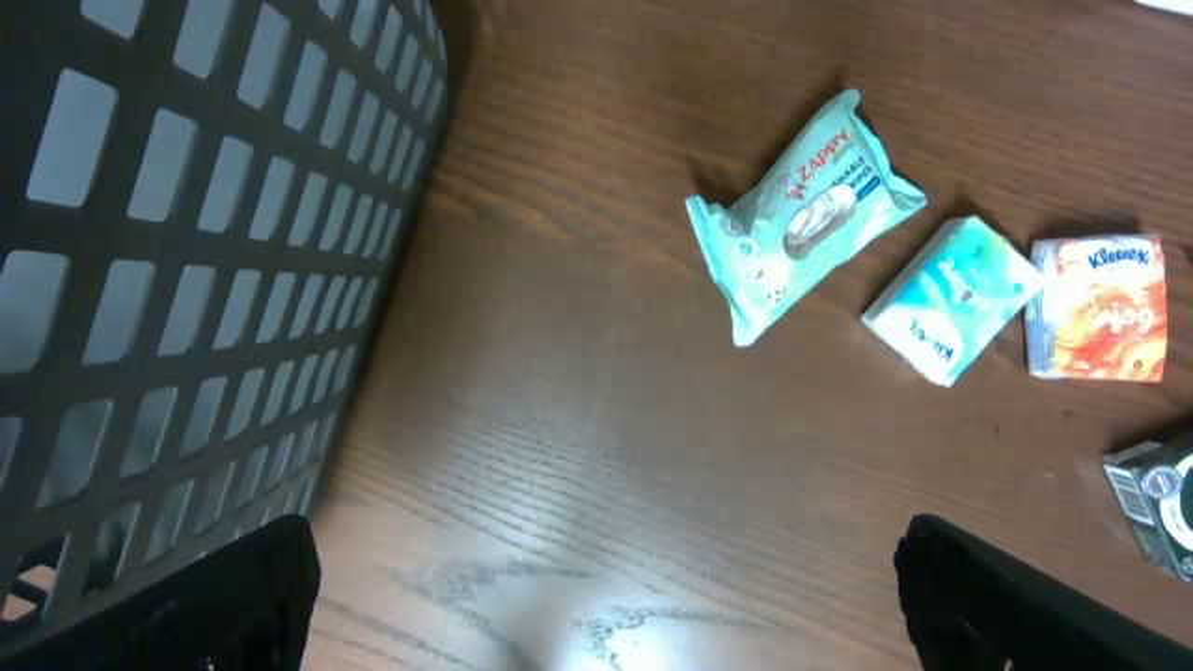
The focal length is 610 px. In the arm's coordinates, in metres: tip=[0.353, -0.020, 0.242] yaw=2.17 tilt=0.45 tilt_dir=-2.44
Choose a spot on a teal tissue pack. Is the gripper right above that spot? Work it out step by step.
Teal tissue pack: at (830, 198)
Where the gripper would land: (620, 392)
Gap right in the picture ≈ 0.103 m
Gap up in the picture ≈ 0.101 m
Picture right, in the arm's axes = (cos(yaw), sin(yaw)) = (cos(2.17), sin(2.17)) = (-0.564, 0.826)
Picture up, in the arm's axes = (-sin(yaw), cos(yaw)) = (-0.826, -0.564)
Move = gap right * picture right + gap up * picture up = 0.103 * (-0.564, 0.826) + 0.101 * (-0.826, -0.564) = (-0.142, 0.028) m
Goal = tip + move = (0.353, -0.020) + (-0.142, 0.028) = (0.211, 0.008) m
Length of the move = sqrt((-0.142)^2 + 0.028^2) = 0.145 m
Lined up (within 0.02 m)? 0.145 >= 0.02, so no
